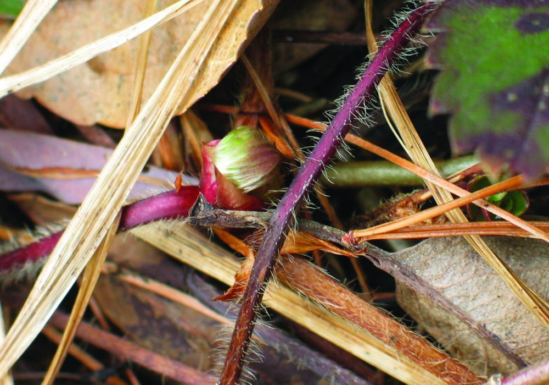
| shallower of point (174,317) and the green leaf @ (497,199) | the green leaf @ (497,199) |
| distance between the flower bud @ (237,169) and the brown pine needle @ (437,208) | 3 cm |
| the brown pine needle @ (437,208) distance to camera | 10 cm |
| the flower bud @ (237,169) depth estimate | 10 cm |
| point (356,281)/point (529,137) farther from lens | point (356,281) |
